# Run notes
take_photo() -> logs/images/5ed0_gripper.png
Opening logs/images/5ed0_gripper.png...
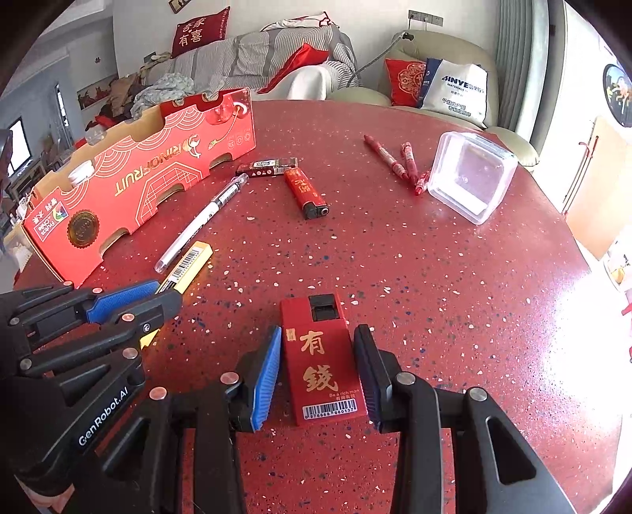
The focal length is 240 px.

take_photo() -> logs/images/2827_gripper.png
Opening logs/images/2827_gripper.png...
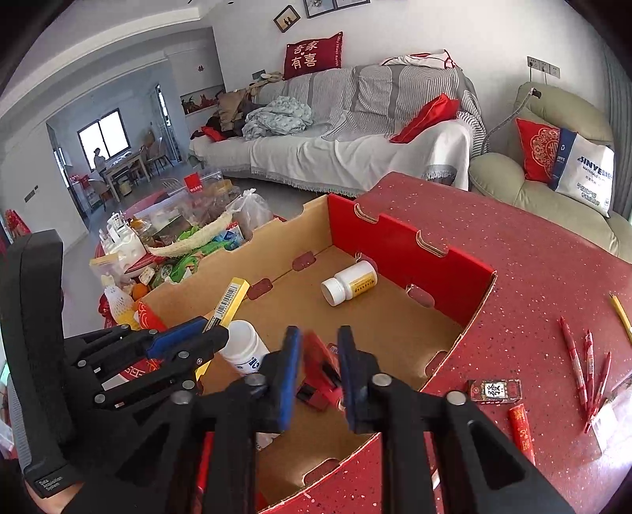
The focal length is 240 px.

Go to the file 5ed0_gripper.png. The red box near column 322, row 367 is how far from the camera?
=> 0.108 m
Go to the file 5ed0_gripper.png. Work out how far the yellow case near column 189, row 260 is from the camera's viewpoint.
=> 0.154 m
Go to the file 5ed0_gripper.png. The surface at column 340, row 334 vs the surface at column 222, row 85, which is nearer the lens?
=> The surface at column 340, row 334
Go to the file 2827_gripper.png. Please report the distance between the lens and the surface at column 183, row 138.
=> 3.584 m
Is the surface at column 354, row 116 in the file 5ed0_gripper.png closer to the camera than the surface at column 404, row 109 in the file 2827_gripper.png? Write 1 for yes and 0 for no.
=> 1
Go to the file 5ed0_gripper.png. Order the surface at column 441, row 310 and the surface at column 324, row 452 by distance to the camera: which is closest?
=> The surface at column 324, row 452
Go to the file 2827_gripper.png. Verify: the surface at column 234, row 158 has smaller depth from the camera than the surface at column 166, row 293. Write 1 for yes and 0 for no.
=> 0
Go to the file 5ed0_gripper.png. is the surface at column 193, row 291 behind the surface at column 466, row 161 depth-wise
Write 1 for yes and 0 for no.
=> 0
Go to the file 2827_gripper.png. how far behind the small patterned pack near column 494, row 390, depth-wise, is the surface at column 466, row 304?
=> 0.052 m
